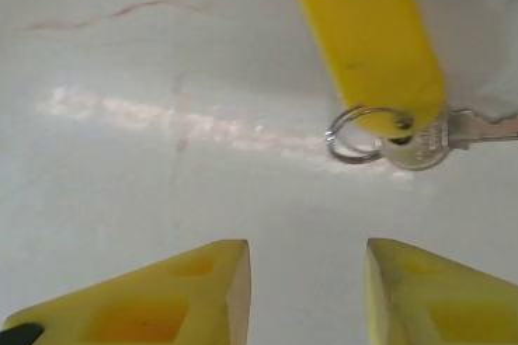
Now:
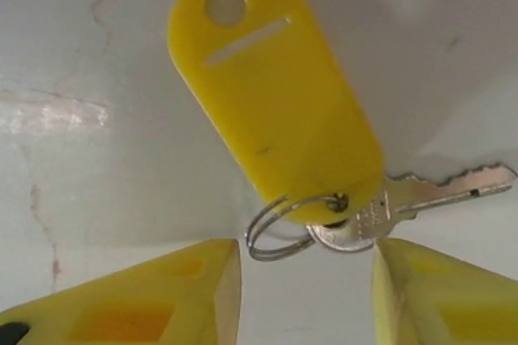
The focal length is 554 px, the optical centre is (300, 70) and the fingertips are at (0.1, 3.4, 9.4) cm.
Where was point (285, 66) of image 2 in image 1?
[375, 0]
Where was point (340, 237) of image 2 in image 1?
[403, 155]
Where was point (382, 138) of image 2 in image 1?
[447, 74]
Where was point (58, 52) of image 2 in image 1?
out of view
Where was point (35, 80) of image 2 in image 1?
out of view
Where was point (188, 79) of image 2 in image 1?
[303, 0]
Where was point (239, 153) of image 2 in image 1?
[332, 65]
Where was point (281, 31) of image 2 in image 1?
out of view
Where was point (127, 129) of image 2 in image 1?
[254, 38]
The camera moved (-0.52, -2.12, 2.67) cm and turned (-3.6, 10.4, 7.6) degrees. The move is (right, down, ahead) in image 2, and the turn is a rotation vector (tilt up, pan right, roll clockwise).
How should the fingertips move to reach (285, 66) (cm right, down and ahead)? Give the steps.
In image 1: (375, 0)
Lens distortion: small
Corrected for the turn = (375, 0) rotated by (3.6, -10.4, -7.6) degrees = (262, -38)
Parallax in y = -38 − 66 = -104 px
Pixels from centre = -38 − 70 = -108 px
Depth = (focal length × move down − pixels from centre × move ahead) / parallax = (554 × (-2.12) − (-108) × 2.67) / (-104) = (-1174.48 − (-288.36)) / (-104) = -886.12 / (-104) = 8.5 cm
Right of the camera = (x − centre x) × depth / focal length = (285 − 300) × 8.5 / 554 = -0.2 cm
Down from the camera = (y − centre y) × depth / focal length = (66 − 70) × 8.5 / 554 = -0.1 cm
From the fingertips = (right, down, depth) − fingertips = (-0.2, -0.1, 8.5) − (0.1, 3.4, 9.4) = (-0.3, -3.5, -0.9) cm
Would the fingertips close on that exact spot? no
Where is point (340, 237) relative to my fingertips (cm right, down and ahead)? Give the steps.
In image 1: (403, 155)
Lens distortion: small
Corrected for the turn = (403, 155) rotated by (3.6, -10.4, -7.6) degrees = (309, 111)
Parallax in y = 111 − 237 = -126 px
Pixels from centre = 111 − 70 = 41 px
Depth = (focal length × move down − pixels from centre × move ahead) / parallax = (554 × (-2.12) − 41 × 2.67) / (-126) = (-1174.48 − 109.47) / (-126) = -1283.95 / (-126) = 10.2 cm
Right of the camera = (x − centre x) × depth / focal length = (340 − 300) × 10.2 / 554 = 0.7 cm
Down from the camera = (y − centre y) × depth / focal length = (237 − 70) × 10.2 / 554 = 3.1 cm
From the fingertips = (right, down, depth) − fingertips = (0.7, 3.1, 10.2) − (0.1, 3.4, 9.4) = (0.6, -0.3, 0.8) cm
Would the fingertips close on that exact spot? maybe
